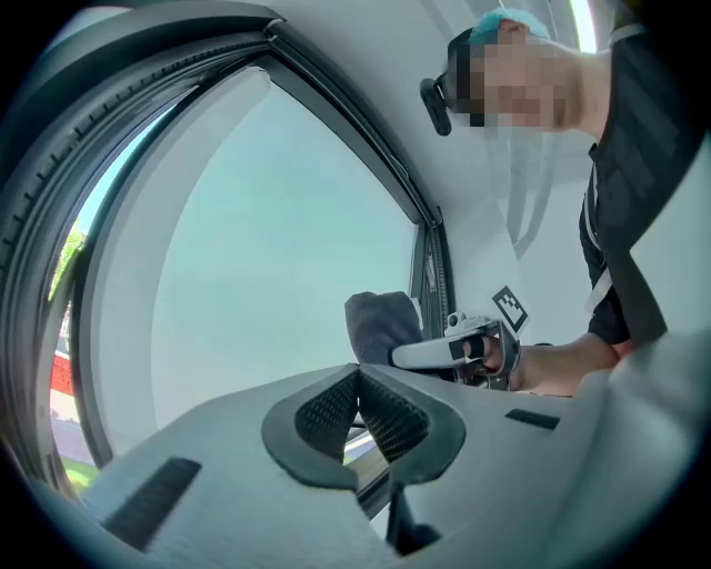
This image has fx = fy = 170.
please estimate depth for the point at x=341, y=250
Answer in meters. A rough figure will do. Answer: Somewhere near 0.40 meters.
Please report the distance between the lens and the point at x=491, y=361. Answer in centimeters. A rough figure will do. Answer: Looks like 15 centimeters.
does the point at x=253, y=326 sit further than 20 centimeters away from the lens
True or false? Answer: True
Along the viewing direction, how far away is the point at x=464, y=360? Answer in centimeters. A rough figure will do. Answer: Roughly 15 centimeters from the viewpoint.
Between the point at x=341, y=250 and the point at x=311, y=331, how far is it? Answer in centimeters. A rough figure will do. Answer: Estimated: 20 centimeters.
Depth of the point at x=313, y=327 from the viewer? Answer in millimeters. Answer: I'd say 339 millimeters.
